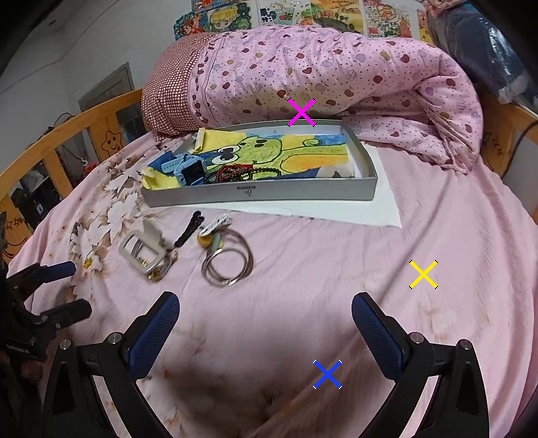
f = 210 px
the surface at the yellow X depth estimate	147 millimetres
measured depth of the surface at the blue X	113 millimetres
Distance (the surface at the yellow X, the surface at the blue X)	125 millimetres
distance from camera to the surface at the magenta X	391 millimetres
